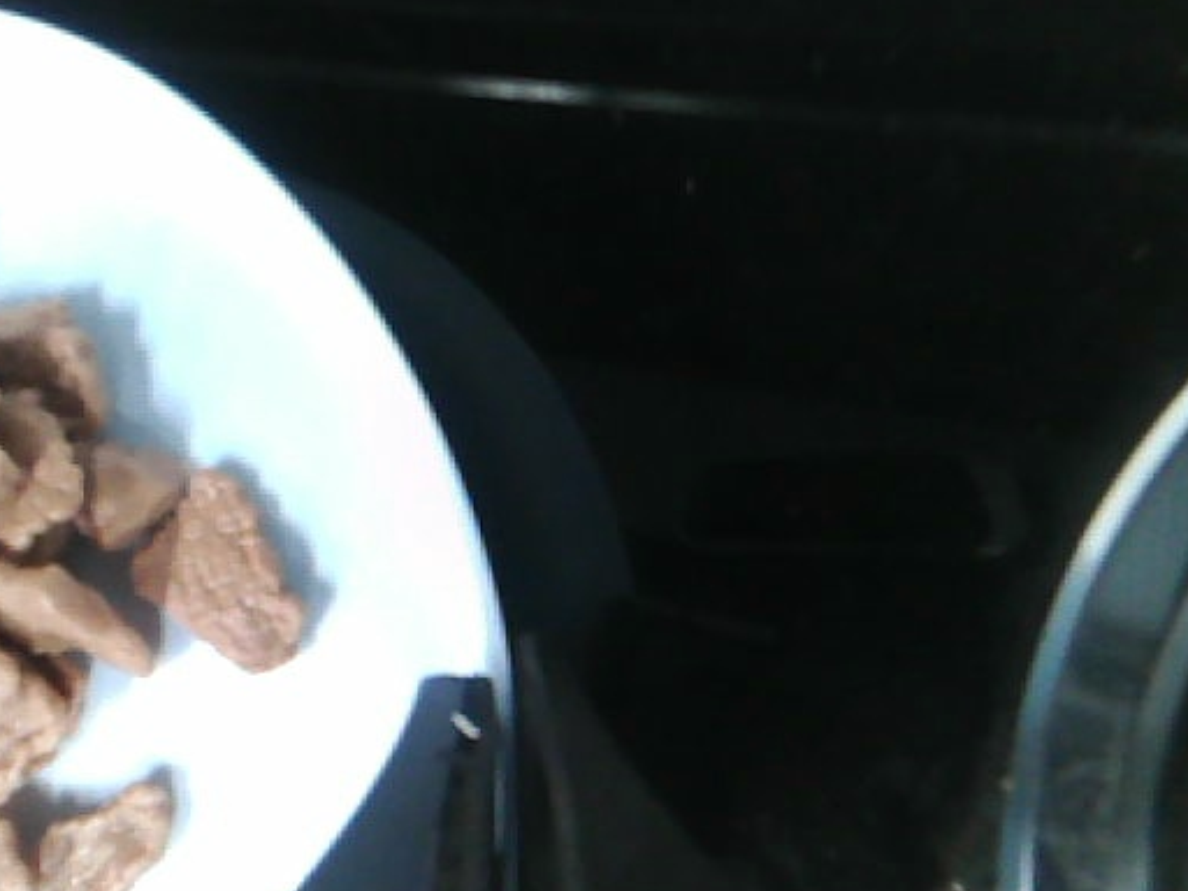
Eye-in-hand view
### how wide would u say the meat @ (212, 567) is
I need it in centimetres.
Roughly 1.5 centimetres.

### Work out how far the meat @ (212, 567) is from the camera's viewpoint. I need it in centimetres.
Roughly 13.9 centimetres.

